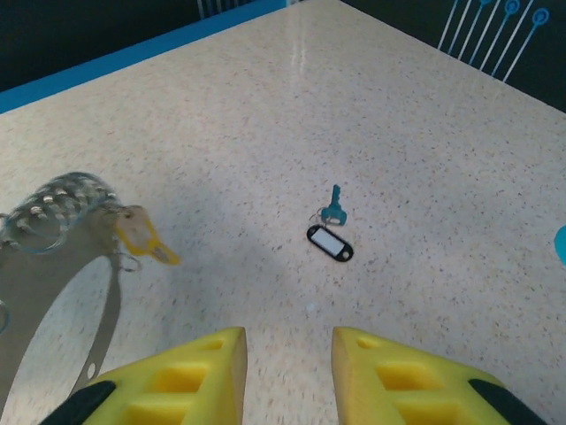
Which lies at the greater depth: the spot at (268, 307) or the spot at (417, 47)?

The spot at (417, 47).

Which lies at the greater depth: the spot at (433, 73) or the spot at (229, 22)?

The spot at (229, 22).

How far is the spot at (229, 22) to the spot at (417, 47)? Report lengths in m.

About 0.323 meters.

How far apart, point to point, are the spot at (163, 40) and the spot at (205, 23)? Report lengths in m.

About 0.086 meters.

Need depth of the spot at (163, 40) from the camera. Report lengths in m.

About 0.574 meters.

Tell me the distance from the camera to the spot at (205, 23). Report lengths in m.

About 0.608 meters.

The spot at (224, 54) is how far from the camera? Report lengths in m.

About 0.532 meters.

